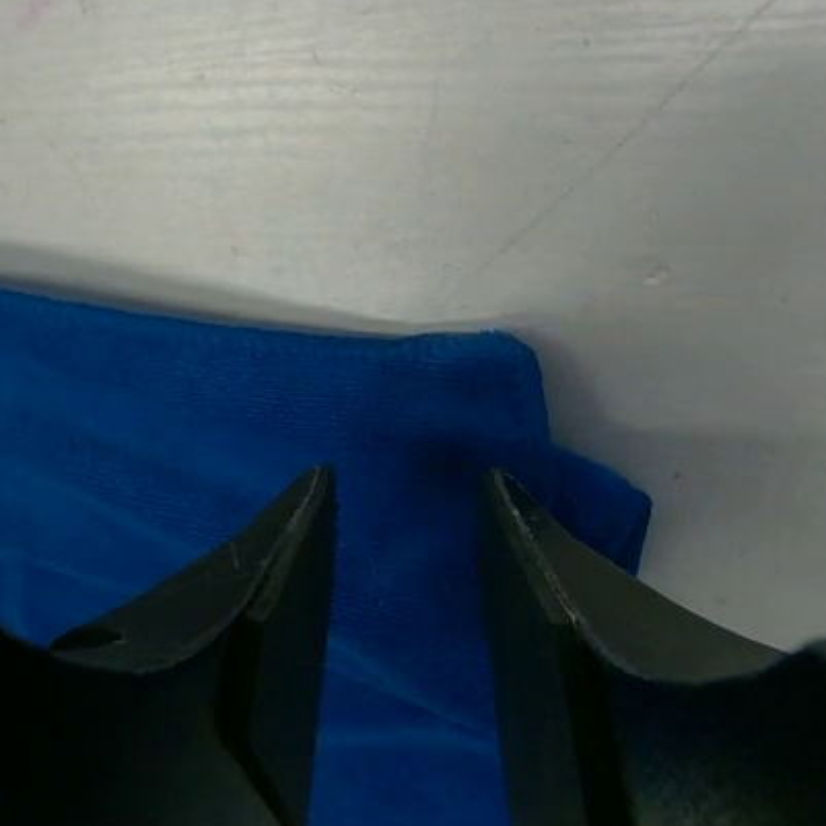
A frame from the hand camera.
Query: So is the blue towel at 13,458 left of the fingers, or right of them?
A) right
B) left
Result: B
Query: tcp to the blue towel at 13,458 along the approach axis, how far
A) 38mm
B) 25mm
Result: A
